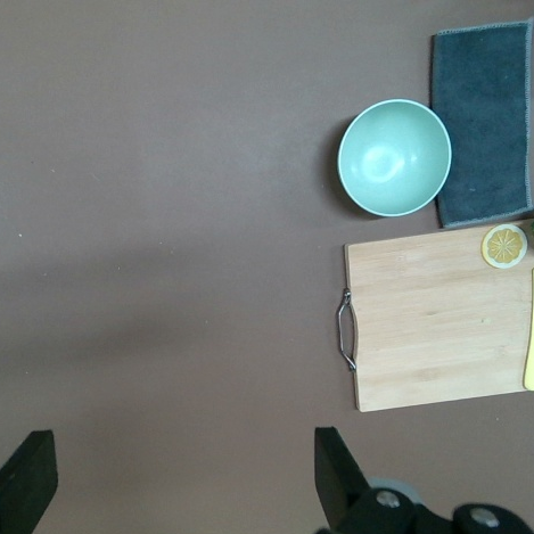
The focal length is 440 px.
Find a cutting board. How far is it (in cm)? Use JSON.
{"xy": [442, 318], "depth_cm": 58.9}
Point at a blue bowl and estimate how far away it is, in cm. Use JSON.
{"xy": [393, 162], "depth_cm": 55.5}
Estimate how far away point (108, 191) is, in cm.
56.8
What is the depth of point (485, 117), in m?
0.553
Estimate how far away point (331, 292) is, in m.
0.593
